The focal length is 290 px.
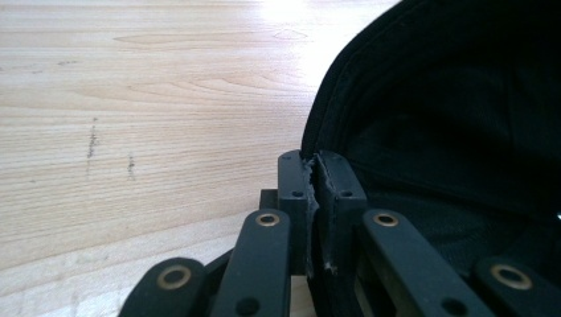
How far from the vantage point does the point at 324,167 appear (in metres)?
0.092

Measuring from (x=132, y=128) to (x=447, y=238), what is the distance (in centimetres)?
18.0

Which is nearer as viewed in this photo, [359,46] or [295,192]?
[295,192]

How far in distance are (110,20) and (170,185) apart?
0.528 ft

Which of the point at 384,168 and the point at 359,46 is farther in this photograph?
the point at 384,168

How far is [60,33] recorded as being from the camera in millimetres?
205

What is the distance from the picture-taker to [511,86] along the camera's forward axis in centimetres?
16.5

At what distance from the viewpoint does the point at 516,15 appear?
0.143 metres

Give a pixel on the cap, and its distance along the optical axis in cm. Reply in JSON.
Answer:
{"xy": [462, 132], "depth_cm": 17.3}

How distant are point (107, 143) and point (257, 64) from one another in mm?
119

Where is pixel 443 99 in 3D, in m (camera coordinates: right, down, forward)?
(0.099, -0.035, 0.171)

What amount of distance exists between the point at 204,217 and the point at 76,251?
0.056 metres

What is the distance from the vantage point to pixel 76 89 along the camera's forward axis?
0.177 meters

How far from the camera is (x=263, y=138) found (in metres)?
0.179

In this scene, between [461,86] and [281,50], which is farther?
[281,50]

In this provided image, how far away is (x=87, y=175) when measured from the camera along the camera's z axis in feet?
0.480

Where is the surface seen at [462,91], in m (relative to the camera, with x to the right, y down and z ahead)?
(0.108, -0.039, 0.168)

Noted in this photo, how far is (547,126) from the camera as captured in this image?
158mm
